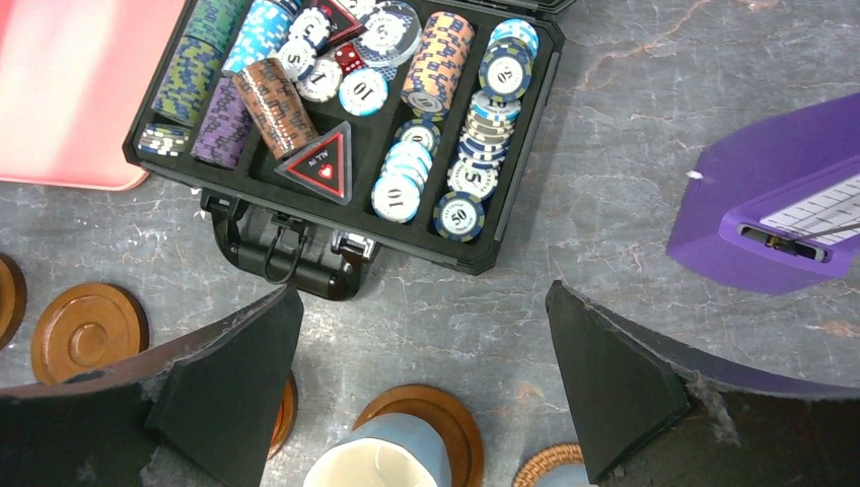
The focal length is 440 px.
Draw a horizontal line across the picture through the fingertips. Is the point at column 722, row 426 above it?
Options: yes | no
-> no
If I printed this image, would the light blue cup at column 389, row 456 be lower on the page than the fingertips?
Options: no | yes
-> yes
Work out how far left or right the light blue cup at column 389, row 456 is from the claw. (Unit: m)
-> Left by 0.020 meters.
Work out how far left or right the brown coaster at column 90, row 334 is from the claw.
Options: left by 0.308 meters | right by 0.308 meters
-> left by 0.308 meters
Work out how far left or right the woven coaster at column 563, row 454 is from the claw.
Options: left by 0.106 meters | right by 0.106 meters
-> right by 0.106 meters
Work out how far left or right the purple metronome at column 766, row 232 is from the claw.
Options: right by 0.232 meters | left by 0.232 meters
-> right by 0.232 meters
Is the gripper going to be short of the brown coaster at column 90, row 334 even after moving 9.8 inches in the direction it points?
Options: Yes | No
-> No
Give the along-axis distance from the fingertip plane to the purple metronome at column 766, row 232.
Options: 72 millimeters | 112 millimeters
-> 112 millimeters
